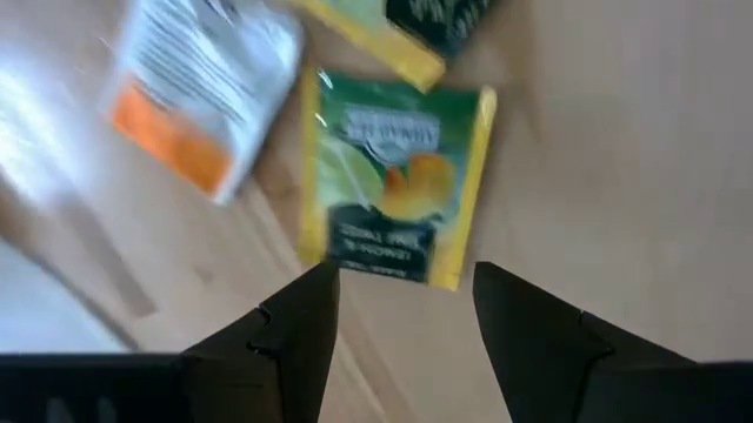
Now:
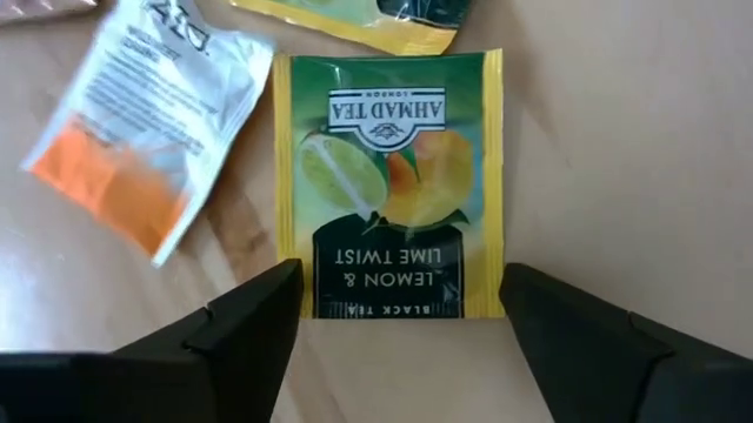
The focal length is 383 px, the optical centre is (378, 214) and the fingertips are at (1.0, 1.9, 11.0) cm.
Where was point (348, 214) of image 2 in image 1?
[353, 202]
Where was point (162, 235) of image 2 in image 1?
[218, 183]
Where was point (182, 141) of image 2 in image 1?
[226, 111]
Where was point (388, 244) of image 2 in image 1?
[379, 227]
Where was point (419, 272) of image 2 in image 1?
[400, 249]
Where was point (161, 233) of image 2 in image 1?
[217, 181]
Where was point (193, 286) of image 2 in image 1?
[245, 217]
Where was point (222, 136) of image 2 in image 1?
[258, 114]
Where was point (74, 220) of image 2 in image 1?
[149, 162]
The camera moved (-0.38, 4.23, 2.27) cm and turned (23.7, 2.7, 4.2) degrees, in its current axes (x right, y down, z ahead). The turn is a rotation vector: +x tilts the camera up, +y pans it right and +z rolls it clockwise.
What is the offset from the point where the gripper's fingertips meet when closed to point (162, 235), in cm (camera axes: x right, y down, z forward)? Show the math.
Same point in image 1: (218, 183)
Lens distortion: small
Without the rotation = (218, 183) rotated by (-23.7, -2.7, -4.2) degrees = (190, 362)
Disparity in y = 362 − 235 = 127 px
Pixels from centre = 362 − 214 = 148 px
Depth = (focal length × move down − pixels from centre × move ahead) ÷ disparity = (383 × 4.23 − 148 × 2.27) ÷ 127 = (1620.09 − 335.96) ÷ 127 = 1284.13 ÷ 127 = 10.1 cm
Right of the camera = (x − centre x) × depth ÷ focal length = (162 − 378) × 10.1 ÷ 383 = -5.7 cm
Down from the camera = (y − centre y) × depth ÷ focal length = (235 − 214) × 10.1 ÷ 383 = 0.6 cm
From the fingertips = (right, down, depth) − fingertips = (-5.7, 0.6, 10.1) − (1.0, 1.9, 11.0) = (-6.7, -1.3, -0.9) cm
Between the fingers? no
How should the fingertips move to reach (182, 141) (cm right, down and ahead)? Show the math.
Same point in image 1: (226, 111)
Lens distortion: small
Without the rotation = (226, 111) rotated by (-23.7, -2.7, -4.2) degrees = (206, 284)
Disparity in y = 284 − 141 = 143 px
Pixels from centre = 284 − 214 = 70 px
Depth = (focal length × move down − pixels from centre × move ahead) ÷ disparity = (383 × 4.23 − 70 × 2.27) ÷ 143 = (1620.09 − 158.9) ÷ 143 = 1461.19 ÷ 143 = 10.2 cm
Right of the camera = (x − centre x) × depth ÷ focal length = (182 − 378) × 10.2 ÷ 383 = -5.2 cm
Down from the camera = (y − centre y) × depth ÷ focal length = (141 − 214) × 10.2 ÷ 383 = -1.9 cm
From the fingertips = (right, down, depth) − fingertips = (-5.2, -1.9, 10.2) − (1.0, 1.9, 11.0) = (-6.2, -3.8, -0.8) cm
Between the fingers? no
